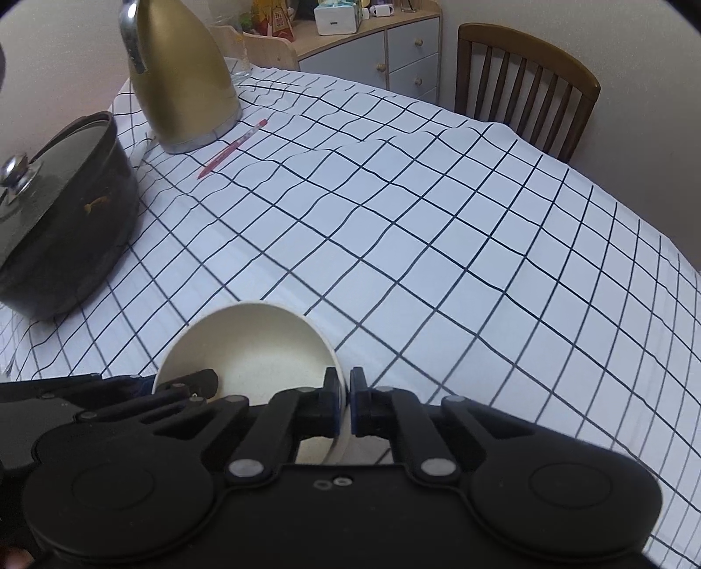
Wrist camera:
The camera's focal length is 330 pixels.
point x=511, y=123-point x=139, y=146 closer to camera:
Point x=139, y=146.
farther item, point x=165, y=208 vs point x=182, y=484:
Point x=165, y=208.
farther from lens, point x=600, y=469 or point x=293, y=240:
Point x=293, y=240.
